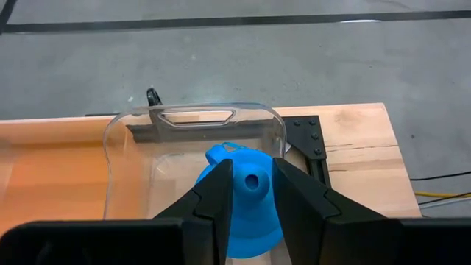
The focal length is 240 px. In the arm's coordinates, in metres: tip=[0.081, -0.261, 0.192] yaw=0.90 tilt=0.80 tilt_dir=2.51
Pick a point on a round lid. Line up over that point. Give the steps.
Round lid: at (255, 234)
Where the gripper would land: (257, 171)
Gap right in the image ≈ -0.002 m
Gap up in the image ≈ -0.025 m
Image right, in the arm's axes = (cos(yaw), sin(yaw)) = (cos(0.90), sin(0.90)) = (0.622, 0.783)
Image up, in the arm's axes = (-sin(yaw), cos(yaw)) = (-0.783, 0.622)
Move = gap right × image right + gap up × image up = -0.002 × (0.622, 0.783) + (-0.025) × (-0.783, 0.622) = (0.018, -0.017) m
Goal = tip + move = (0.081, -0.261) + (0.018, -0.017) = (0.099, -0.278) m
Distance to move = √(0.018² + (-0.017)²) = 0.025 m
Lined up before moving (within 0.02 m)? 0.025 ≥ 0.02, so no
